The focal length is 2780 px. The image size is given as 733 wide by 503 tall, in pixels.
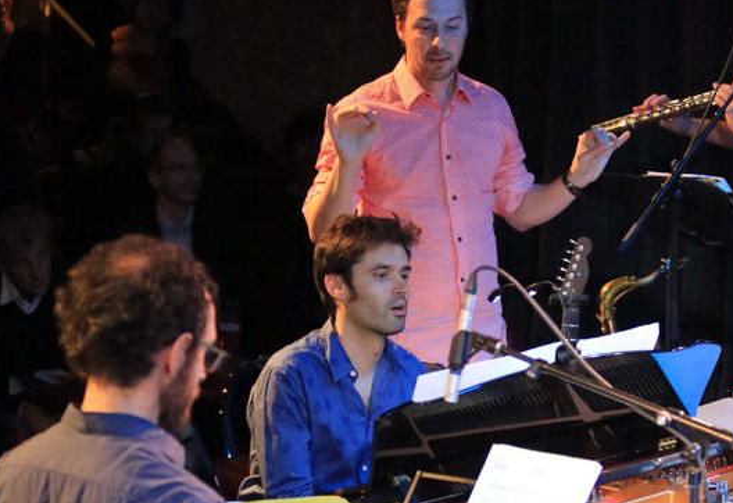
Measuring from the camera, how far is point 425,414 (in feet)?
19.2

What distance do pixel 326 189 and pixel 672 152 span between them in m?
3.95

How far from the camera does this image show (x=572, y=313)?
6150 mm

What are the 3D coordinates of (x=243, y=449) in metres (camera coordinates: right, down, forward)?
(-0.46, 0.74, 10.34)

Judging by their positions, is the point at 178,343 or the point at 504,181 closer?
the point at 178,343

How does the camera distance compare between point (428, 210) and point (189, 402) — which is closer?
point (189, 402)

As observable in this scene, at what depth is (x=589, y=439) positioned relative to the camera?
624cm

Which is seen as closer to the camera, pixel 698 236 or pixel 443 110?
pixel 443 110

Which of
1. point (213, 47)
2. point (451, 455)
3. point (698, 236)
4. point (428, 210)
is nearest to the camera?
point (451, 455)

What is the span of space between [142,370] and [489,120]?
12.7 ft

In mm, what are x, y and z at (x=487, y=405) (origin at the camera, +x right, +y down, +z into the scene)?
(264, 333, 6022)

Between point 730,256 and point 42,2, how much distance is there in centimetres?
312

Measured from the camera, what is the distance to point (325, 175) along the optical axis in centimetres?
775

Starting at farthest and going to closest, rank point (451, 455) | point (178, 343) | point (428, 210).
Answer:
point (428, 210), point (451, 455), point (178, 343)

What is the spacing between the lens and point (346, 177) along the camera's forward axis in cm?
731

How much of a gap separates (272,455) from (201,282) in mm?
1533

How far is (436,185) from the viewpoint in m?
8.02

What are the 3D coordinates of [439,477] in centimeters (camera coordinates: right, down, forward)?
(14, 44, 542)

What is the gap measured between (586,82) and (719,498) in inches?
275

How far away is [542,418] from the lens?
615 cm

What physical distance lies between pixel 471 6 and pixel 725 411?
1.73m

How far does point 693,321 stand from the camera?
36.3 feet

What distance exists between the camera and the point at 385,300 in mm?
6613
